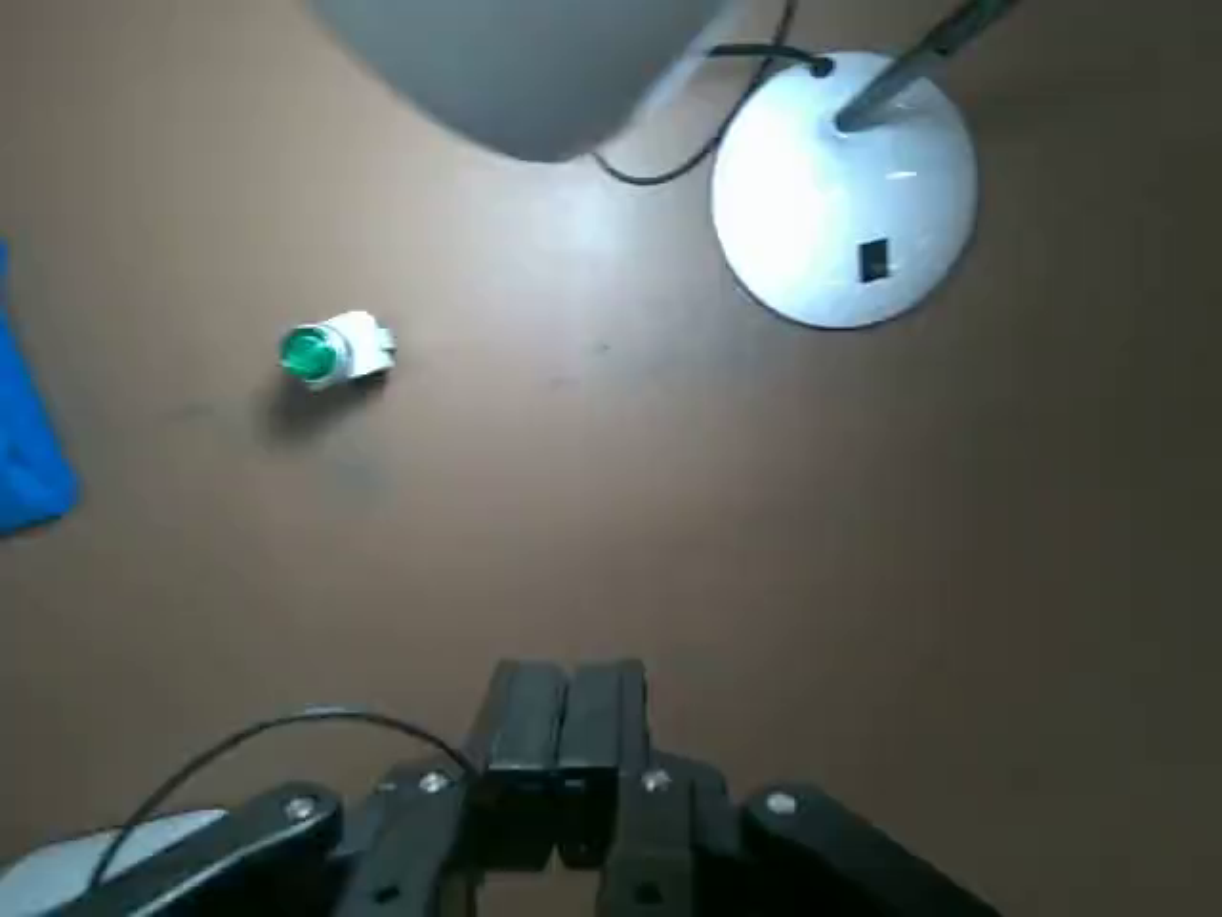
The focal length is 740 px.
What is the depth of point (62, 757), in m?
0.448
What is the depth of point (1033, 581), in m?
0.437
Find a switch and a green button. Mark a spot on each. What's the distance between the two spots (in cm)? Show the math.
Switch: at (877, 260), depth ~ 38.1 cm
Green button: at (316, 352), depth ~ 32.8 cm
Offset across the image ~ 27.5 cm
Depth offset = 38.1 - 32.8 = 5.3 cm
Distance = sqrt(offset across the image**2 + depth offset**2) = sqrt(27.5**2 + 5.3**2) = 28.0 cm
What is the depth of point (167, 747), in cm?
44.8
